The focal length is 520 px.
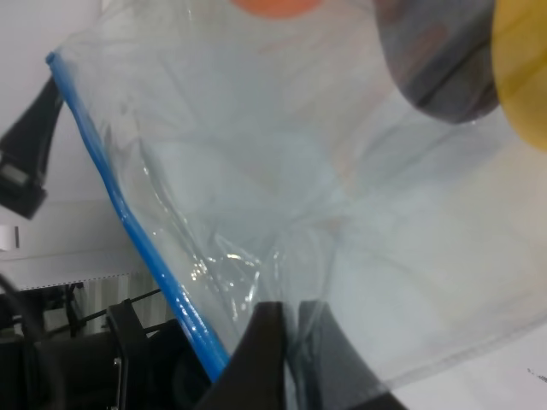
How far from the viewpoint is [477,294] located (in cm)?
17.7

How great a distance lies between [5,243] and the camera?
1.48 m

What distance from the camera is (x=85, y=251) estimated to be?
5.413 ft

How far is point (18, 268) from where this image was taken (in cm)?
159.0

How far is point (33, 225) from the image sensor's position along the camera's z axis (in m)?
1.47

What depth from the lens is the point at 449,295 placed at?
0.18m

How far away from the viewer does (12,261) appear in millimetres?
1560

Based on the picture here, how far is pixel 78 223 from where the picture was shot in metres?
1.53
